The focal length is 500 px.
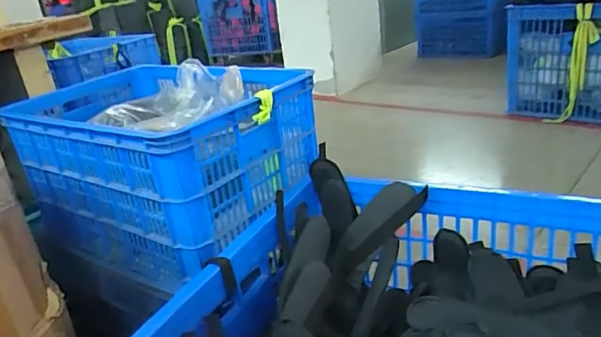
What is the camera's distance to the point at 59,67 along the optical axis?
1580 millimetres

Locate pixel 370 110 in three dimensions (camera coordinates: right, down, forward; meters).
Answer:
(0.372, -0.308, 2.649)

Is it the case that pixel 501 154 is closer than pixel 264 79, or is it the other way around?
pixel 264 79

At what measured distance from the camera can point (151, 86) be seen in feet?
4.23

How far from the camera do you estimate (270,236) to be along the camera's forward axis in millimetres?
852

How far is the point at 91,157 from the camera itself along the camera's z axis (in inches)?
34.97

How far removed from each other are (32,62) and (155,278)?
627mm

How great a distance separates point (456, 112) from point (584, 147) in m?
0.61

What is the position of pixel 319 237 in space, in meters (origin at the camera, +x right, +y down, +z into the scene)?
(0.032, 0.120, 0.861)

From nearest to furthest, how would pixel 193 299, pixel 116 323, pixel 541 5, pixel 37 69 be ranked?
pixel 193 299 < pixel 116 323 < pixel 37 69 < pixel 541 5

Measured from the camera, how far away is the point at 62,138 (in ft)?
3.00

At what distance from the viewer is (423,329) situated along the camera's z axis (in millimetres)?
694

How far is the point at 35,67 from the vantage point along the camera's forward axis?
1.17 meters

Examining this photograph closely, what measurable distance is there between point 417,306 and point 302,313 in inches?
6.99

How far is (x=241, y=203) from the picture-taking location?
0.89 m

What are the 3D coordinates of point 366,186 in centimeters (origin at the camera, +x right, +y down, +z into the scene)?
(12.3, 3.3, 92.2)

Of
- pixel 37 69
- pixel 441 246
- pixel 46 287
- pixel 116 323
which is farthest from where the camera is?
pixel 37 69

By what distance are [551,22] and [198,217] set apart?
1726mm

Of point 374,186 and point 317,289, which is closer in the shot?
point 317,289

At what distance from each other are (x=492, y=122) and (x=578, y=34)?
0.50 meters

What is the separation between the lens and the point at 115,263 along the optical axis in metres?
0.99

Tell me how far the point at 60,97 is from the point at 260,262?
682mm

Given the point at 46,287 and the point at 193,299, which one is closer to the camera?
the point at 193,299
